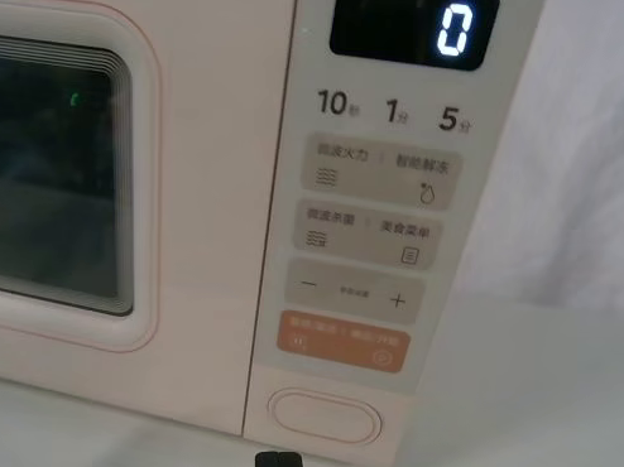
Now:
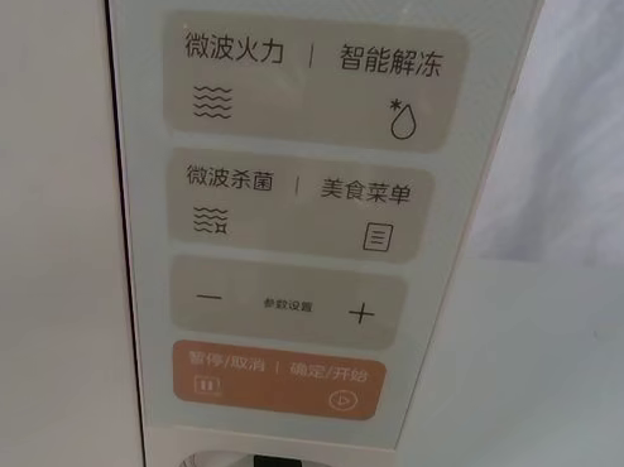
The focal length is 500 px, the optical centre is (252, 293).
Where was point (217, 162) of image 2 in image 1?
[325, 207]
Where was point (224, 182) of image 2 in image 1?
[327, 218]
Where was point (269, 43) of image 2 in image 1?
[360, 151]
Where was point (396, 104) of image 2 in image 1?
[423, 185]
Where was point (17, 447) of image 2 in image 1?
[162, 378]
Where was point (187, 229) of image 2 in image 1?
[303, 242]
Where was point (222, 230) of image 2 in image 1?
[323, 244]
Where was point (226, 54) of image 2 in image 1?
[338, 154]
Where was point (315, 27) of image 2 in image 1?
[384, 145]
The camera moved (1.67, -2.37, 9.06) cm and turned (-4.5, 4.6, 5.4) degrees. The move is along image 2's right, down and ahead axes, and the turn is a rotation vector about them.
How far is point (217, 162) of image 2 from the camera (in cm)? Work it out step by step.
In image 1: (325, 207)
Lens distortion: small
With the camera's turn undone = (325, 207) rotated by (4.5, -4.6, -5.4) degrees = (275, 162)
Shift in x = 275 - 217 = 58 px
Pixels from centre = 275 - 252 = 23 px
Depth = (focal length * move right - pixels from centre * move ahead) / shift = (500 * 1.67 - 23 * 9.06) / 58 = (835 - 208.38) / 58 = 626.62 / 58 = 10.8 cm
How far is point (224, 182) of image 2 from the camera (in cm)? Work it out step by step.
In image 1: (327, 218)
Lens distortion: small
With the camera's turn undone = (327, 218) rotated by (4.5, -4.6, -5.4) degrees = (278, 173)
Shift in x = 278 - 224 = 54 px
Pixels from centre = 278 - 252 = 26 px
Depth = (focal length * move right - pixels from centre * move ahead) / shift = (500 * 1.67 - 26 * 9.06) / 54 = (835 - 235.56) / 54 = 599.44 / 54 = 11.1 cm
